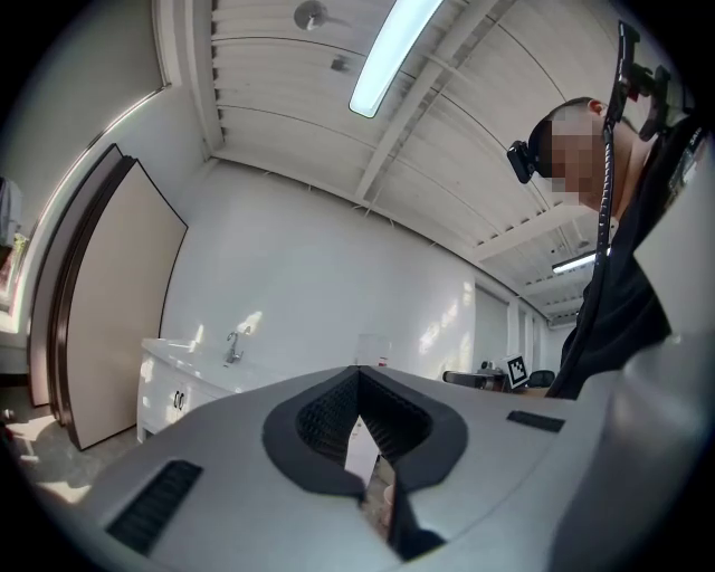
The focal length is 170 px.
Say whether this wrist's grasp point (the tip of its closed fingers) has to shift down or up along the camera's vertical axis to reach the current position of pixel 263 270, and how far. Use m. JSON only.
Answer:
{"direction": "up", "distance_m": 0.186}

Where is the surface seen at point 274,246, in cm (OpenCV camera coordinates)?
(-83.1, -38.7, 156.6)

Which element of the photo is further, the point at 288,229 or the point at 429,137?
the point at 288,229

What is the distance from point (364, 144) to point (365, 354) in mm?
1929

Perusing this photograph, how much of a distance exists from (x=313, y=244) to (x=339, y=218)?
0.475 metres

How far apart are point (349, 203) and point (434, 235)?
3.977 feet

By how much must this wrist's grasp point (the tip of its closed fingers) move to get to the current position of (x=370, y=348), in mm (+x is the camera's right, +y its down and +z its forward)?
(91, 428, 1125)

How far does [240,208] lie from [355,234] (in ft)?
4.376

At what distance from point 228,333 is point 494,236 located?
11.149ft

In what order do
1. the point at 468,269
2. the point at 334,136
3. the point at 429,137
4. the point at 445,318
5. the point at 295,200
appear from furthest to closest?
the point at 468,269 → the point at 445,318 → the point at 295,200 → the point at 334,136 → the point at 429,137

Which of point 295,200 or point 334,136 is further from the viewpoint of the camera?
point 295,200

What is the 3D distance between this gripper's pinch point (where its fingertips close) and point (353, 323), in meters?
1.564

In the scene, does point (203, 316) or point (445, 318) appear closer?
point (203, 316)

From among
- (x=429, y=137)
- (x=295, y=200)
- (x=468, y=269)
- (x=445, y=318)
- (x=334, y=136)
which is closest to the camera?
(x=429, y=137)

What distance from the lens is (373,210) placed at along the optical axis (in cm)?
195.7

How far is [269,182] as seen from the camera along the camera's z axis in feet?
5.652

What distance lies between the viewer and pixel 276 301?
1.448 m

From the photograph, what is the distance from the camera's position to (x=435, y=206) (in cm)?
189.1

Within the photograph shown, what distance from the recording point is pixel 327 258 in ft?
5.665

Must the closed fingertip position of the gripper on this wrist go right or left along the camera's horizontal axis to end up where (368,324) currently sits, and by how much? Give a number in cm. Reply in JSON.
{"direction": "right", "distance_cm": 10.1}

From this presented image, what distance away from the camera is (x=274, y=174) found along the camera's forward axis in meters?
1.768

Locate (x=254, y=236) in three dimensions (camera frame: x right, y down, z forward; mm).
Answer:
(-1044, -493, 1517)

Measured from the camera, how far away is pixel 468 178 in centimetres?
140.2

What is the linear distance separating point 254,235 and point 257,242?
10.1 centimetres

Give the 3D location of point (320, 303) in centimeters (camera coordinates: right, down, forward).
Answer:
(-35.6, 17.6, 158.1)

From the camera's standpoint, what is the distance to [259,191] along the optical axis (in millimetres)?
1651

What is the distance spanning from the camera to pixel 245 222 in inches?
59.62
